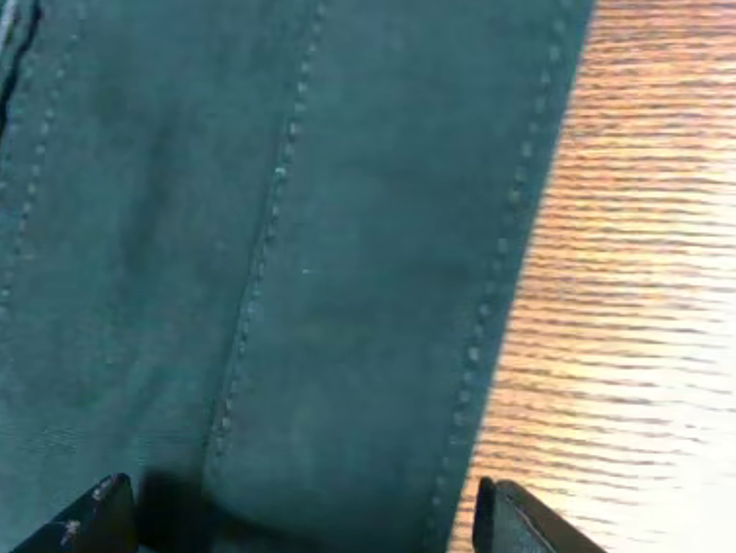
1. Report the dark fabric near (272, 110)'s offset above or below the gripper's aim line in the gripper's frame. In inches, please.
2.1 inches up.
2. Going 2 inches along the direction the fingers point: short of the dark fabric near (272, 110) still?
No.
3. Which way, and how far, should the hand shift sideways to be centered on the dark fabric near (272, 110)? In inches, please.
0.3 inches to the left.
